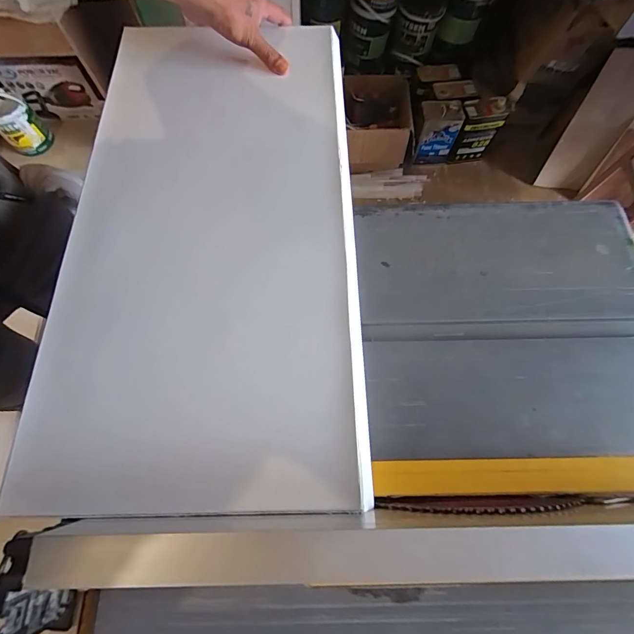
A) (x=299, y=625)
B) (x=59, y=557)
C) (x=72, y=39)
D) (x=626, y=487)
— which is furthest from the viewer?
(x=72, y=39)

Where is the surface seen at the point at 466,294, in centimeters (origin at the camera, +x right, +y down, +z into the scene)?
(16.4, -2.6, 38.8)

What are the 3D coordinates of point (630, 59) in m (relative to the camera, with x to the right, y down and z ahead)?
(0.890, -0.732, 0.979)

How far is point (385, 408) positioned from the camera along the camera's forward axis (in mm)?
347

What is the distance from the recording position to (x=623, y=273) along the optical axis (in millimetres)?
390

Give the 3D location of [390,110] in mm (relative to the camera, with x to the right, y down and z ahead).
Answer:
(294, -825, 1363)

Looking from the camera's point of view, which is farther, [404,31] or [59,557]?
[404,31]

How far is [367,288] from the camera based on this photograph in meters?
0.39

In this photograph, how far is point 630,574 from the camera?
1.001ft

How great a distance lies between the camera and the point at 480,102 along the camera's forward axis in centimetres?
123.9

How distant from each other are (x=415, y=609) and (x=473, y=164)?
4.936ft

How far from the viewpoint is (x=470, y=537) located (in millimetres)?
242

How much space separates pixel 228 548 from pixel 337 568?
0.07 meters

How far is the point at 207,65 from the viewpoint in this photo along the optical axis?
1.561 ft

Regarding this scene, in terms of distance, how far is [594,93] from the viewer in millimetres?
1072

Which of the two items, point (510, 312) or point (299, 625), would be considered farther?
point (510, 312)

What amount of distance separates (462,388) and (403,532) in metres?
0.16

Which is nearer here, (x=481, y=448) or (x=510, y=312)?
(x=481, y=448)

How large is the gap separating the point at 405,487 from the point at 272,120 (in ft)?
1.49

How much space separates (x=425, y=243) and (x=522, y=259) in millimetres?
108

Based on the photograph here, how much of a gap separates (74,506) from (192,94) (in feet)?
1.62

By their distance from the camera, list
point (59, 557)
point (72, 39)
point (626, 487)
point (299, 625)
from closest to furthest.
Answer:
1. point (59, 557)
2. point (299, 625)
3. point (626, 487)
4. point (72, 39)

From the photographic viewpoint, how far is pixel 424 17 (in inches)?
44.70
